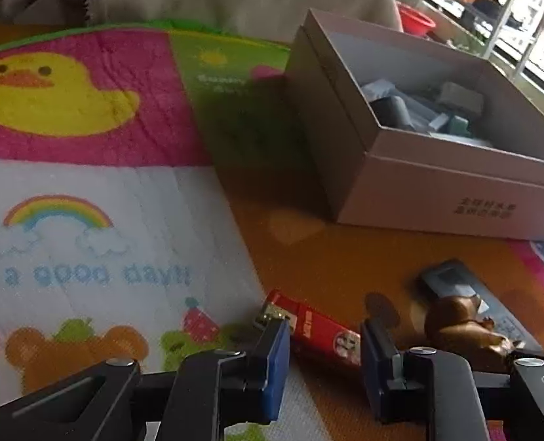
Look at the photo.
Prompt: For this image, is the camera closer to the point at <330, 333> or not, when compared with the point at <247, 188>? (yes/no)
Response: Yes.

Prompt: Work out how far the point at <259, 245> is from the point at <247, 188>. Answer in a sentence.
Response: The distance separating the point at <259, 245> and the point at <247, 188> is roughly 4.7 cm.

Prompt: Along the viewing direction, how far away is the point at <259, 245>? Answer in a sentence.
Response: In camera coordinates, the point at <259, 245> has a depth of 26.2 cm.

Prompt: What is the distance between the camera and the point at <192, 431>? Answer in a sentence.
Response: The range from the camera to the point at <192, 431> is 7.3 cm.

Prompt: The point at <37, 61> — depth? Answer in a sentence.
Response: The distance between the lens and the point at <37, 61> is 34.1 cm.

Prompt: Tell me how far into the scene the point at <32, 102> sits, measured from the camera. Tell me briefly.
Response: The point at <32, 102> is at a depth of 29.9 cm.

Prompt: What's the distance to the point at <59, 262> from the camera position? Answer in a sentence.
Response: The image puts the point at <59, 262> at a depth of 21.2 cm.

